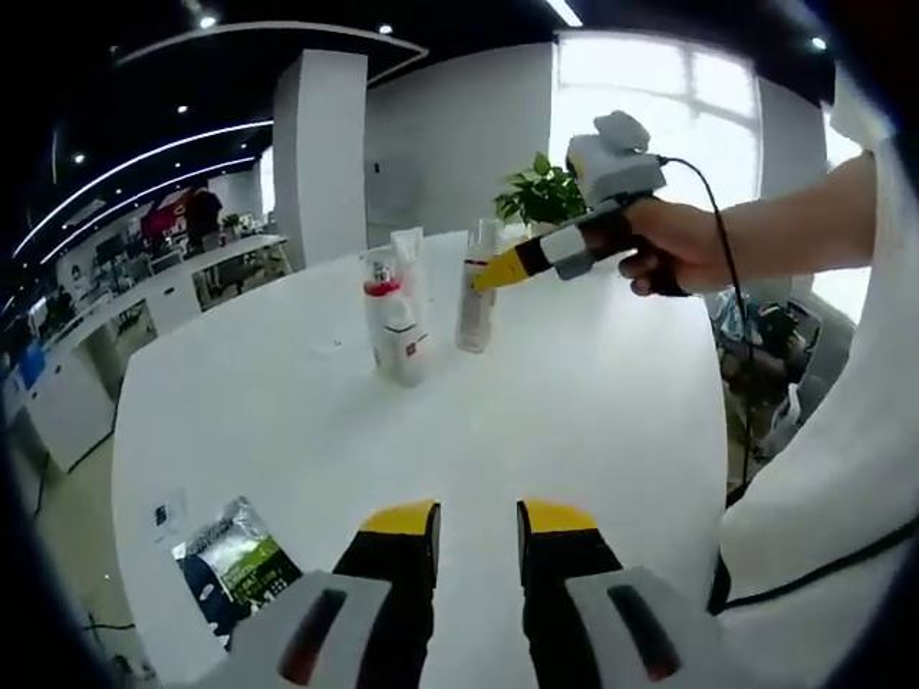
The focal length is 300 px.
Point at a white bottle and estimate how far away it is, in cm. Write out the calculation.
Position in the image: (474, 329)
Edge pixels: (471, 352), (485, 219)
Apparent span = sqrt((485 - 471)^2 + (352 - 219)^2) = 134 px
Actual span: about 12.0 cm
Distance from the camera = focal length * actual span / apparent span = 300 * 12.0 / 134 = 26.9 cm
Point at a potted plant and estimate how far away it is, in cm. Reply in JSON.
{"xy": [543, 200], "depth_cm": 89.4}
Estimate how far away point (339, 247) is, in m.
2.485
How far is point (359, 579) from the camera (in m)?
0.056
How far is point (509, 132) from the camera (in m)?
2.046
